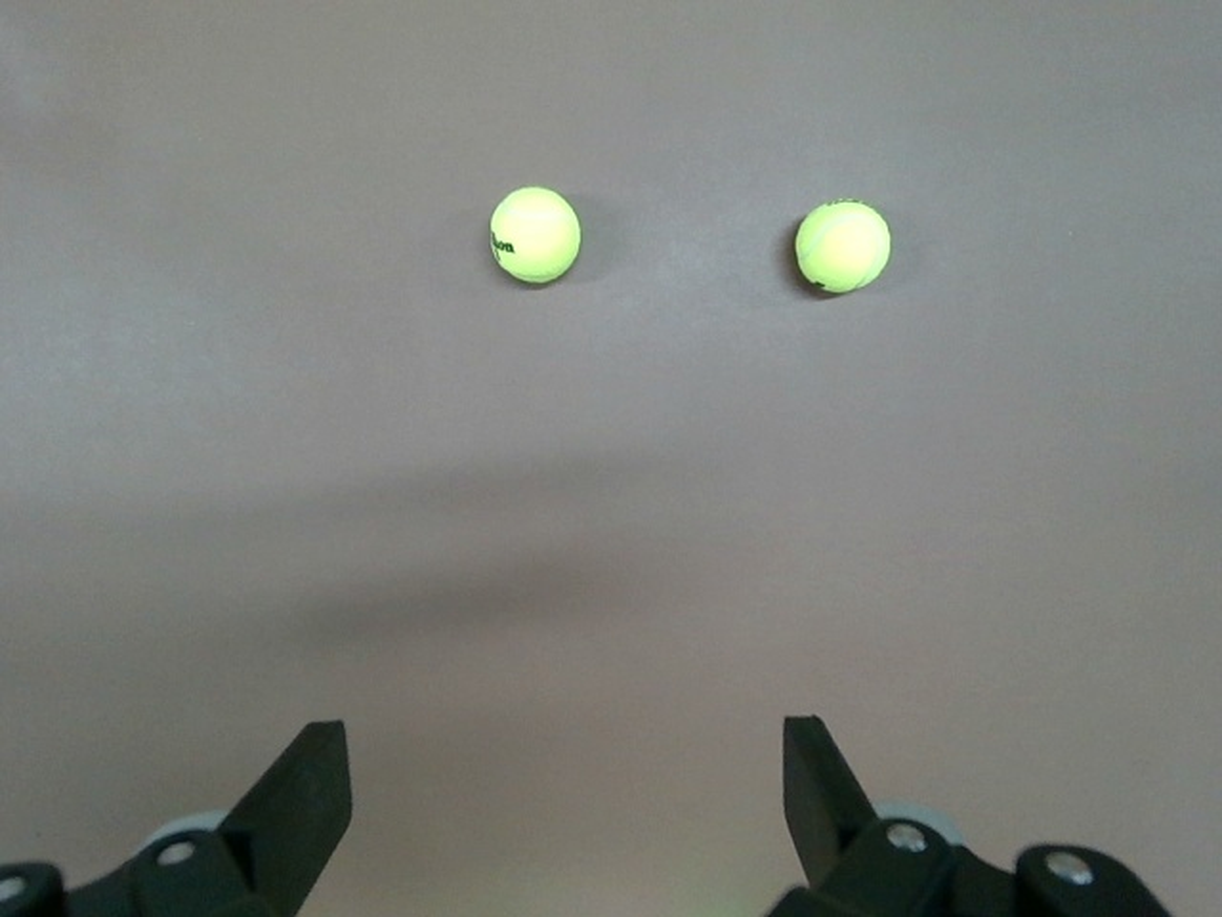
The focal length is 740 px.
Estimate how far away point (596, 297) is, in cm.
58.9
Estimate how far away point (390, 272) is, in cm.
58.7
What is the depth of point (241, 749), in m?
0.644
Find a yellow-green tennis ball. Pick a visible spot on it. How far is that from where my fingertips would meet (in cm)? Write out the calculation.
Where the fingertips would meet: at (567, 730), depth ~ 16.4 cm
Yellow-green tennis ball: at (537, 230), depth ~ 53.6 cm
Ahead = object depth - fingertip depth = 53.6 - 16.4 = 37.2 cm
Right of the fingertips ~ -4.6 cm
Down from the fingertips ~ -22.8 cm
Distance = sqrt(ahead**2 + right**2 + down**2) = sqrt(37.2**2 + (-4.6)**2 + (-22.8)**2) = 43.9 cm
